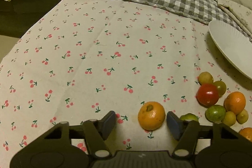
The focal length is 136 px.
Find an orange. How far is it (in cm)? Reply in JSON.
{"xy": [151, 115], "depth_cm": 15.2}
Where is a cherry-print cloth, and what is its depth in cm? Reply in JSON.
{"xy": [99, 61], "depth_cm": 21.1}
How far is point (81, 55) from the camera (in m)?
0.210
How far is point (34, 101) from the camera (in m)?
0.150
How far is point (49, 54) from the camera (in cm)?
19.7
